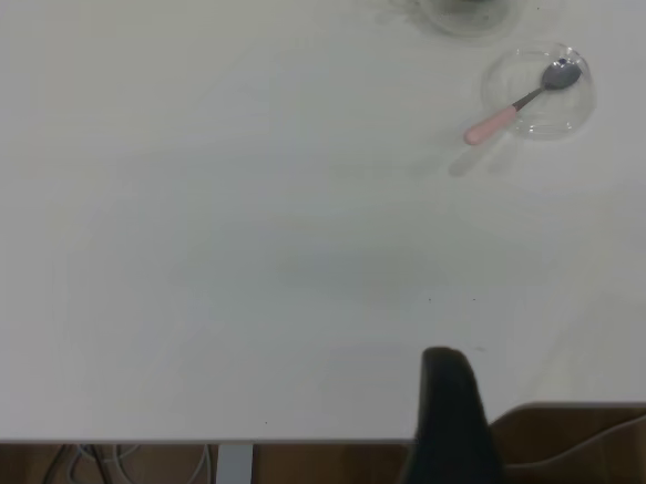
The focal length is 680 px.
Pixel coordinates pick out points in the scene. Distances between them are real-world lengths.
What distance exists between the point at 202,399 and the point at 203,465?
0.74 m

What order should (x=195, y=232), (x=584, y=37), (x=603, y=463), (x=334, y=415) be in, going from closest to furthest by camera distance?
(x=334, y=415), (x=195, y=232), (x=584, y=37), (x=603, y=463)

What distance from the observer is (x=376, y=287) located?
0.50 metres

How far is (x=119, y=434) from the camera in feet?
1.52

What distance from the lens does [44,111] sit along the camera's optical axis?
22.51 inches

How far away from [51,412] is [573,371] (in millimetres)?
359

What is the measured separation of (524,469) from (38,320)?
863mm

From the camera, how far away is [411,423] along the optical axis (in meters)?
0.10

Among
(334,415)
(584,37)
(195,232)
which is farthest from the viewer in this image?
(584,37)

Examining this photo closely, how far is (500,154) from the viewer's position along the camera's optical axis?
0.54m

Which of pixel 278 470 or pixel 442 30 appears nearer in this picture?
pixel 442 30

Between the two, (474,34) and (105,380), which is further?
(474,34)

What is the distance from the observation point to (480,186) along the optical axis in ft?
1.73

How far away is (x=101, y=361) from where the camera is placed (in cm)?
48.5

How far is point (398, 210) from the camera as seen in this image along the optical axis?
523mm

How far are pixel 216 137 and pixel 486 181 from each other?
0.721ft

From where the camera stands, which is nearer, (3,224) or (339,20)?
(3,224)

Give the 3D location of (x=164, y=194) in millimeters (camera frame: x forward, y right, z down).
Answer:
(536, -124, -37)

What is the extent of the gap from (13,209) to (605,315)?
1.475 ft

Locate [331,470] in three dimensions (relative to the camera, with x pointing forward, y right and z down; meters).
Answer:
(1.116, 0.015, 0.374)

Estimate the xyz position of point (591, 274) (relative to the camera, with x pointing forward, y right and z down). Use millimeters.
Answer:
(494, 196, 23)

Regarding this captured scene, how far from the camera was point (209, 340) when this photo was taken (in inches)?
19.19

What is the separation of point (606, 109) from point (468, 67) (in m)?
0.12
